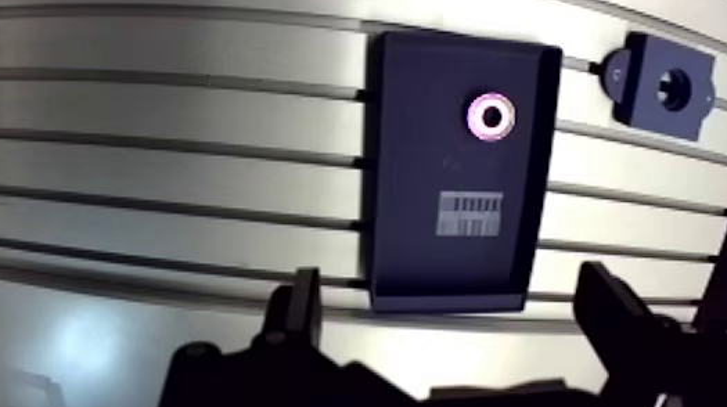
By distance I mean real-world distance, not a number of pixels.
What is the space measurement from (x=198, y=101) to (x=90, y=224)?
0.458 feet

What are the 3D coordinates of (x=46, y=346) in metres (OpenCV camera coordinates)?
(-0.294, 0.131, 0.416)

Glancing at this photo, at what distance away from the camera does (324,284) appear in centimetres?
42.9

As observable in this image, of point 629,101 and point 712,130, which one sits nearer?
point 629,101

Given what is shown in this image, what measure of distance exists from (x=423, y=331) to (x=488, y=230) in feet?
0.336

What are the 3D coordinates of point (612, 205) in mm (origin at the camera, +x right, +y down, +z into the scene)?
(213, 1, 420)

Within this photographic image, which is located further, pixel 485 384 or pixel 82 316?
pixel 485 384

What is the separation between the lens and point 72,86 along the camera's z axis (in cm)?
35.5

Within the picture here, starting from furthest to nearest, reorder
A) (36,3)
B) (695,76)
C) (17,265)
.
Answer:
(17,265) > (695,76) > (36,3)

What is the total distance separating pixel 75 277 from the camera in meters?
0.408

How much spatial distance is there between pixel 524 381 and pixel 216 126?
13.97 inches

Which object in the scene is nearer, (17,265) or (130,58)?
(130,58)

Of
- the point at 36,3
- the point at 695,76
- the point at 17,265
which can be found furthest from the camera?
the point at 17,265

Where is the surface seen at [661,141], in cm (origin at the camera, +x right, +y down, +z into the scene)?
(25.7, -5.5, 40.6)

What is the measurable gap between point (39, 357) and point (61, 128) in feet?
0.736

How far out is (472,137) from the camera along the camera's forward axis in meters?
0.385

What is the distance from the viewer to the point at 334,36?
1.179ft

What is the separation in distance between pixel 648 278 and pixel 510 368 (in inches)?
6.22

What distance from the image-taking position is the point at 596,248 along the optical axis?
0.437m

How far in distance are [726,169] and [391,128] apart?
0.325 m

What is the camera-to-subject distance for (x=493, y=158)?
0.392m

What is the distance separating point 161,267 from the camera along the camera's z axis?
1.349 ft

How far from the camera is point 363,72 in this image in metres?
0.369
